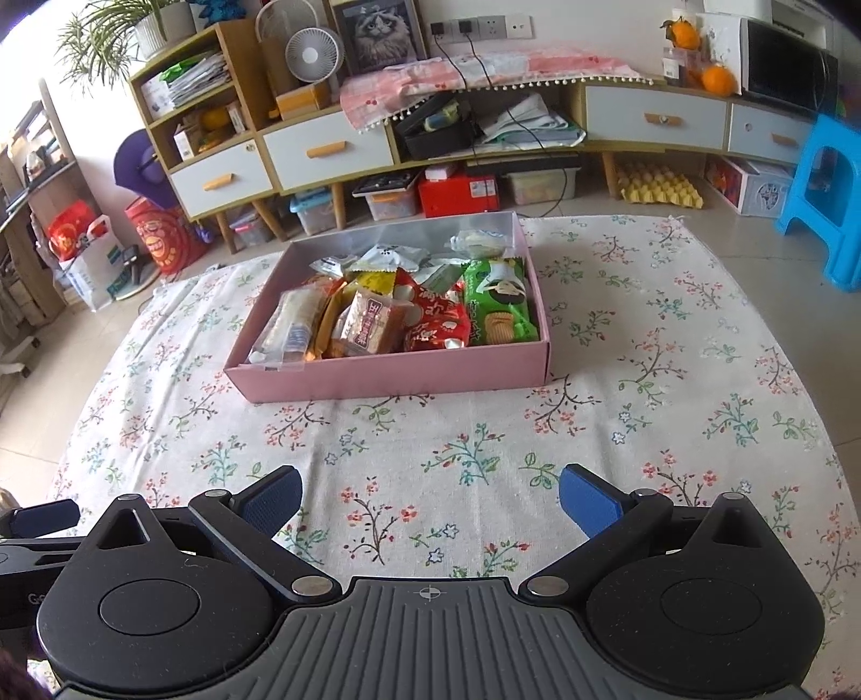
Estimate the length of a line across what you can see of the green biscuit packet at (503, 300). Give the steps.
True span ≈ 4.6 cm
Edge pixels: (466, 304), (525, 298)
Apparent span = sqrt((525 - 466)^2 + (304 - 298)^2) = 59 px
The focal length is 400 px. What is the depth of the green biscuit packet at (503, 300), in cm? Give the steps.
Depth = focal length * true span / apparent span = 400 * 4.6 / 59 = 31.2 cm
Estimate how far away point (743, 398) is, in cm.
23.8
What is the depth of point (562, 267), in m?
0.38
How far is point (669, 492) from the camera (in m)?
0.21
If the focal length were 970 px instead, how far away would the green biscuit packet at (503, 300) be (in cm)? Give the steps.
Depth = focal length * true span / apparent span = 970 * 4.6 / 59 = 75.6 cm
